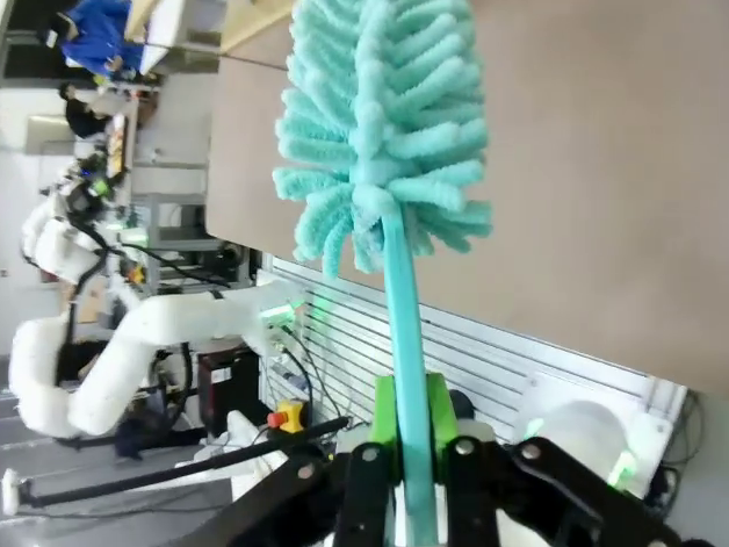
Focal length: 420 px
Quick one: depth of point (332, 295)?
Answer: 89.2 cm
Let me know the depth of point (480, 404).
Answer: 60.9 cm
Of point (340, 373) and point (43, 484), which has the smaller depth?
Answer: point (340, 373)
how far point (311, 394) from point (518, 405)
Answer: 54.1 cm
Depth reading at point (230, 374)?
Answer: 203.3 cm
